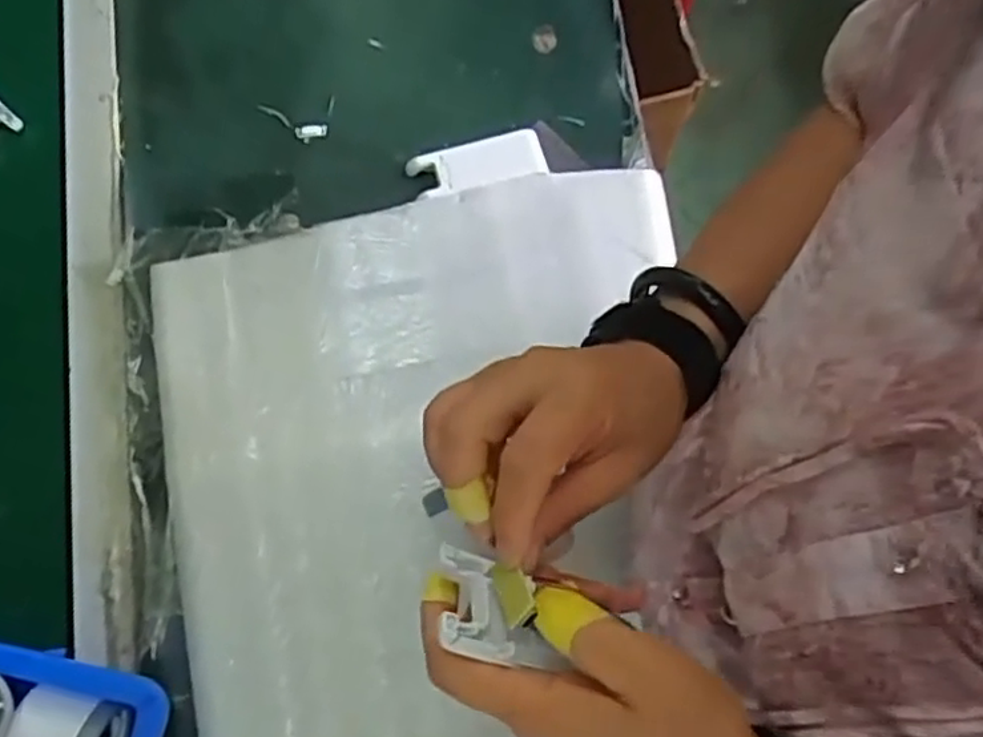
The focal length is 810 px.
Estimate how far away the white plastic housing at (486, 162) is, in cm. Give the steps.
Opposite edges: (407, 175), (542, 147)
Actual span ≈ 10.5 cm
Span in pixels = √((542 − 407)² + (175 − 147)²) = 138 px
Depth = focal length × actual span ÷ span in pixels = 810 × 10.5 ÷ 138 = 61.6 cm
